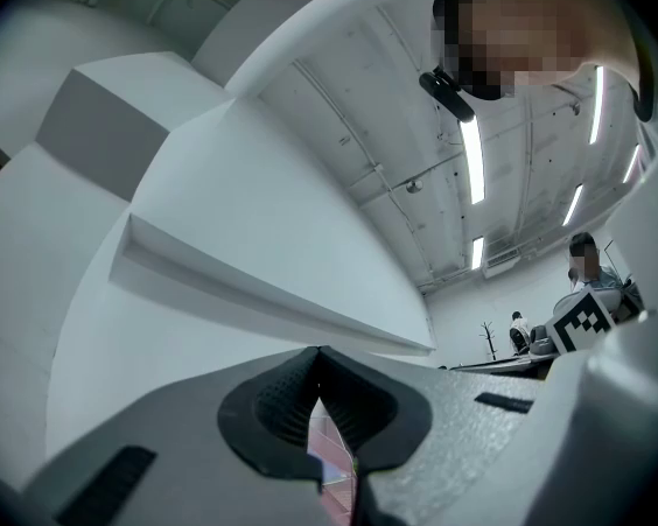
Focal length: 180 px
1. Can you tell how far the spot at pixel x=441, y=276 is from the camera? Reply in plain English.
Somewhere near 4.38 m.
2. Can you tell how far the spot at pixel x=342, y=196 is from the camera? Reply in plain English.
Somewhere near 1.87 m.
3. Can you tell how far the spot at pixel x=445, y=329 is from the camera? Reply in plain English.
Somewhere near 4.58 m.
